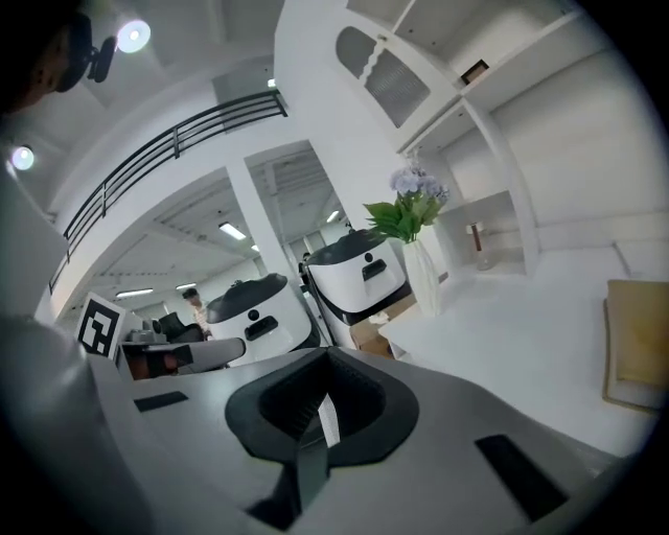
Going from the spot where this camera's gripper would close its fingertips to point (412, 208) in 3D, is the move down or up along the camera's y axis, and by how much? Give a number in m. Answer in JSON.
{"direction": "up", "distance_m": 0.186}

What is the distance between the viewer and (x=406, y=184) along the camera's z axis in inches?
12.01

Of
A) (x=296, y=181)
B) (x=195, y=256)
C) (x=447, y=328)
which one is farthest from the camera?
(x=195, y=256)

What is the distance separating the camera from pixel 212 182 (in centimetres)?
138.4

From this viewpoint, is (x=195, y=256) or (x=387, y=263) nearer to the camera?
(x=387, y=263)

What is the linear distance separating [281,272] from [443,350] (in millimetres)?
1348

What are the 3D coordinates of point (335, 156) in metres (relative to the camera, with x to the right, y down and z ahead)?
(0.017, -1.002, 1.240)

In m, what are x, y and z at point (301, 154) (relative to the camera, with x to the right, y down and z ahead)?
(-0.398, -1.443, 1.725)

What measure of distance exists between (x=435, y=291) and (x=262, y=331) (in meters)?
0.728

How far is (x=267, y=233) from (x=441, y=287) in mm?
1394

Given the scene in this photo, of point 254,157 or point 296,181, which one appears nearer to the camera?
point 254,157

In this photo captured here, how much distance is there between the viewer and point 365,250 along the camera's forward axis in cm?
84.7

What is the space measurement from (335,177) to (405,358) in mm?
1553

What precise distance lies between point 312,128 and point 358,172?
2.869ft

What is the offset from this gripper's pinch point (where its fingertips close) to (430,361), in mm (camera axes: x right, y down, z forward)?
(200, 132, 154)

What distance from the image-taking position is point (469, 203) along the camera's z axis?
0.358 m

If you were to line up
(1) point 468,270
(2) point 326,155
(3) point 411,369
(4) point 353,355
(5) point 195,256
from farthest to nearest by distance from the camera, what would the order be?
(5) point 195,256 → (2) point 326,155 → (1) point 468,270 → (4) point 353,355 → (3) point 411,369

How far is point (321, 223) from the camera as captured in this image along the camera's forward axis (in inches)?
166.61

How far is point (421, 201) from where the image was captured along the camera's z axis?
300mm

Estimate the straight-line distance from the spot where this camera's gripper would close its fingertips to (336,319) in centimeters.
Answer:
84.0

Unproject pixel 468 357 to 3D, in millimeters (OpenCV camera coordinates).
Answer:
(247, 164, 213)

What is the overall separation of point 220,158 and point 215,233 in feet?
6.901

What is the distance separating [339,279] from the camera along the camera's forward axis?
824mm

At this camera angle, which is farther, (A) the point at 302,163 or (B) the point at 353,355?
(A) the point at 302,163

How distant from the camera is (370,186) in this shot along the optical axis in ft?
3.416

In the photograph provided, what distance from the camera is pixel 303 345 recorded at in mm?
766

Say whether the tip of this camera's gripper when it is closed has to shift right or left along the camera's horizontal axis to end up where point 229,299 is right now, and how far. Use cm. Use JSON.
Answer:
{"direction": "left", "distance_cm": 47.6}
